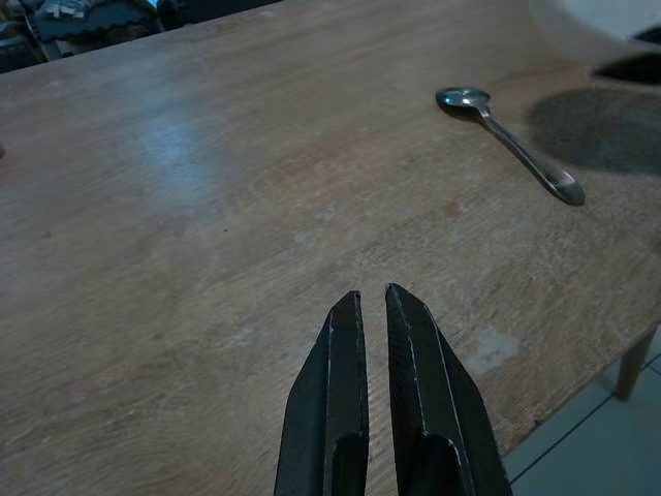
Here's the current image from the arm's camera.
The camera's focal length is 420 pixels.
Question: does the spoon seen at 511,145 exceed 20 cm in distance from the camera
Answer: yes

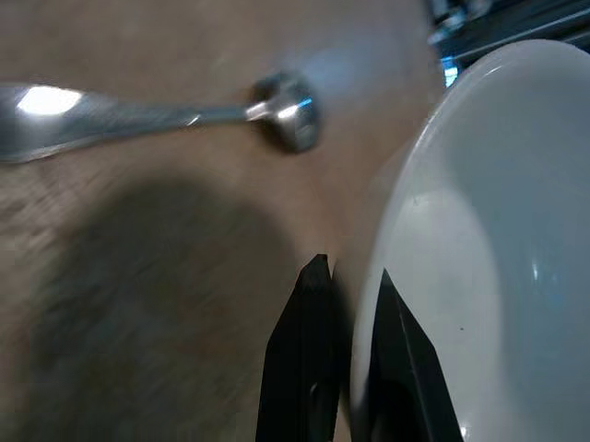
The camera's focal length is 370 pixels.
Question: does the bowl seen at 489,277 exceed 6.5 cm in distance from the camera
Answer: yes

